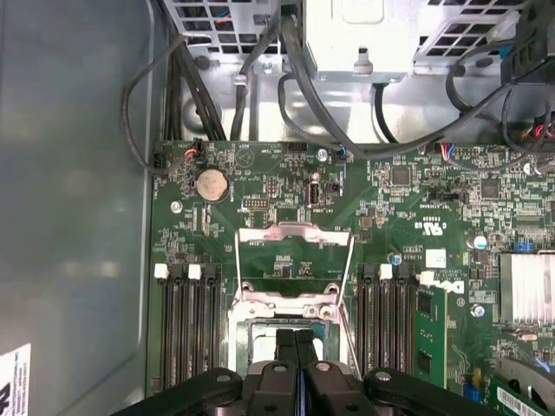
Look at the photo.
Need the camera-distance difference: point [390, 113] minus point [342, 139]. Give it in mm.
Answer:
50 millimetres
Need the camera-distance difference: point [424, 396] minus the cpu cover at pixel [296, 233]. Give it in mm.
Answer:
-123 millimetres
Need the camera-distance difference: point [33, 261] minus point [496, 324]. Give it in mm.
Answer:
-96 millimetres
